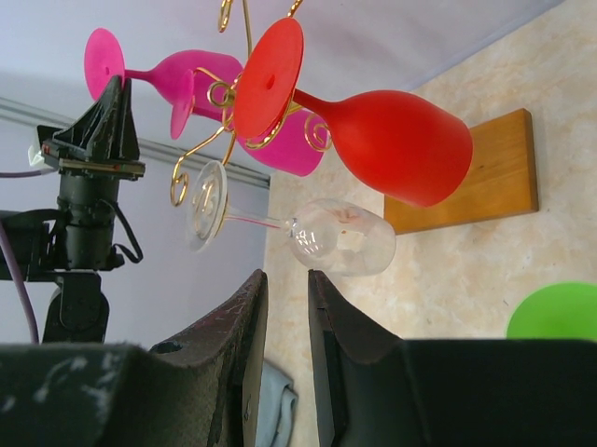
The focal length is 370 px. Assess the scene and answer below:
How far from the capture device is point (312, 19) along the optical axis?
1.609ft

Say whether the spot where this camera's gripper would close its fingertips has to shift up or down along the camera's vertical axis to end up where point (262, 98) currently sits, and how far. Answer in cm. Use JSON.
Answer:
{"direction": "up", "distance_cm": 10.0}

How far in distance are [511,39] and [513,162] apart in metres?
0.176

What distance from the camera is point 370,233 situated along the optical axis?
320 mm

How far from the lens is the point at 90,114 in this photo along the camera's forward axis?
1.218ft

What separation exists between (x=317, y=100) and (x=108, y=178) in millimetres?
245

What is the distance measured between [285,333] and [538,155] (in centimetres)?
55.2

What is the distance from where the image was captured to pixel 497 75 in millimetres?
466

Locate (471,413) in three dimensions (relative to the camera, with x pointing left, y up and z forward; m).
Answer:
(-0.015, -0.016, 0.030)

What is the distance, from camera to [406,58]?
543mm

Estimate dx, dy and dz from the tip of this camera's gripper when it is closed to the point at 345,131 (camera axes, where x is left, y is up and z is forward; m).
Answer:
(-0.036, 0.085, 0.099)

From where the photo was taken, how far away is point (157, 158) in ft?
2.799

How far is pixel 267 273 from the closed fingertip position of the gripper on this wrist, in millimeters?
733

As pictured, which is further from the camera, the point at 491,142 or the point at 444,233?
the point at 444,233

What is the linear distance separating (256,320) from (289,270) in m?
0.683

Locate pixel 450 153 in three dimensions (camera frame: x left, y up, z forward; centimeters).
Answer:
(-11.0, 5.3, 26.3)

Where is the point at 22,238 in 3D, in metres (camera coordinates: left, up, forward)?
(0.274, -0.012, 0.360)

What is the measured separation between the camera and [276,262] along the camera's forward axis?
0.849m

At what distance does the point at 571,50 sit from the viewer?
1.302 feet

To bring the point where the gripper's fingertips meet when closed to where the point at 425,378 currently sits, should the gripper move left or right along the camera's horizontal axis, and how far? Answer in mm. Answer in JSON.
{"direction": "right", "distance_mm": 16}

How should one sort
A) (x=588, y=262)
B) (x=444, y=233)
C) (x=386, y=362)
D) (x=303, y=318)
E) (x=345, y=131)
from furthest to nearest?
1. (x=303, y=318)
2. (x=444, y=233)
3. (x=588, y=262)
4. (x=345, y=131)
5. (x=386, y=362)

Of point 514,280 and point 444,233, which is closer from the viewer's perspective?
point 514,280

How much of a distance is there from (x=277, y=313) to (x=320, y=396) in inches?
28.05

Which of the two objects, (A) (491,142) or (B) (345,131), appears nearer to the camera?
(B) (345,131)

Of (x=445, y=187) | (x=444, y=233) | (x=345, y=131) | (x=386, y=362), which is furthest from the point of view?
(x=444, y=233)

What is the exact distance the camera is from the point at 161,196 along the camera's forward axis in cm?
85.1

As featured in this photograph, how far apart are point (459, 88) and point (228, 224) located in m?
0.612
